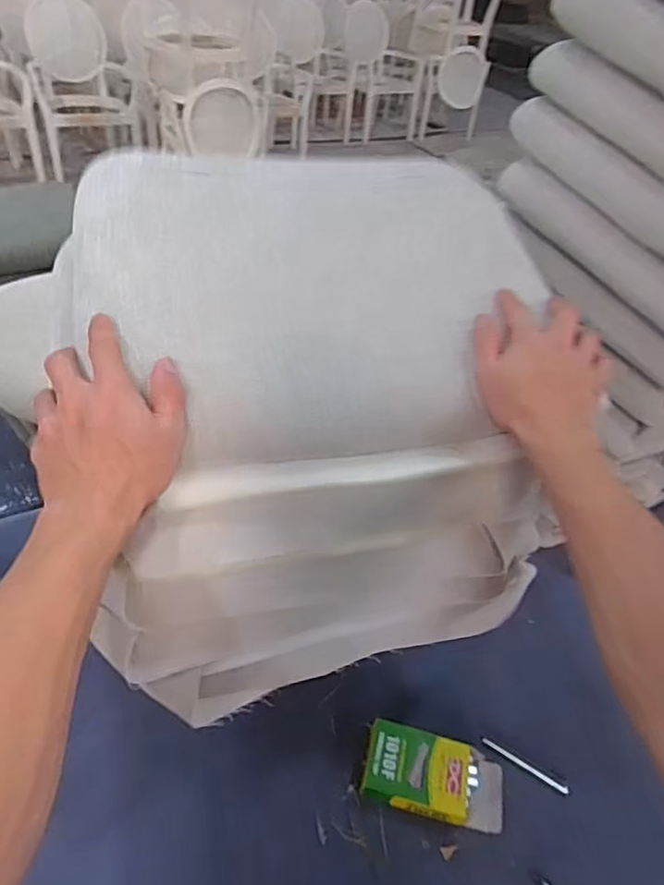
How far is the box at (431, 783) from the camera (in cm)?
66.6
